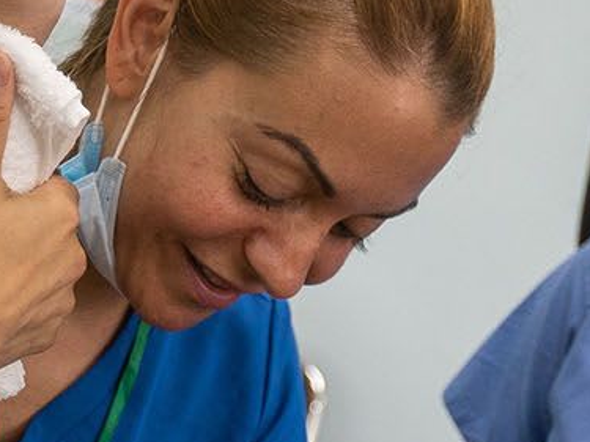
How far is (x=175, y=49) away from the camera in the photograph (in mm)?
1013

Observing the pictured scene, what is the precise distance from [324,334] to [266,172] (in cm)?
174

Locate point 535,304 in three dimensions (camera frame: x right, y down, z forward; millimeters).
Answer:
(222, 77, 1467)

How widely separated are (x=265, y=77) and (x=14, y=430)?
315 millimetres

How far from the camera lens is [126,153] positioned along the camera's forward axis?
3.32 ft

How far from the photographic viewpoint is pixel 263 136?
38.2 inches

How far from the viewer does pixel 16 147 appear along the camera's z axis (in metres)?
0.85

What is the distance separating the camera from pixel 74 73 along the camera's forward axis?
110 centimetres

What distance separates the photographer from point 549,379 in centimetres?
142

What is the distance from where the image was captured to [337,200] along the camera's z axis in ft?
3.25

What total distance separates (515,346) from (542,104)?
121cm

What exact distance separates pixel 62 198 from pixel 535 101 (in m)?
1.84

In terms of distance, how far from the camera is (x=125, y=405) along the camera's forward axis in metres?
1.13

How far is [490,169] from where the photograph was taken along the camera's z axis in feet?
8.66

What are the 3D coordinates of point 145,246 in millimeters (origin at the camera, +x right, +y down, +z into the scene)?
(-96, 16, 1025)

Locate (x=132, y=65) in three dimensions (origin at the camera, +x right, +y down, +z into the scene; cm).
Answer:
(-10, -10, 102)

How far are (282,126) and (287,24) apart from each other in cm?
6
